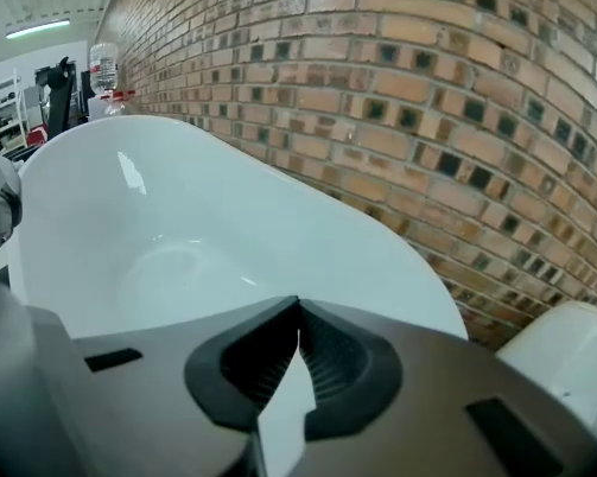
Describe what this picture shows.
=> A gripper with black fingertips is held in front of a smooth white bathtub that stands beside a brick wall, with shelves and a large clear bottle in the background.
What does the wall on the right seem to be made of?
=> It seems to be made of bricks.
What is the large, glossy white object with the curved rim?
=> A bathtub.
What's the depth to the tub located at column 215, row 209?
=> 62.5cm
Need depth of the point at column 375, row 150 from the camera.
=> 34.2cm
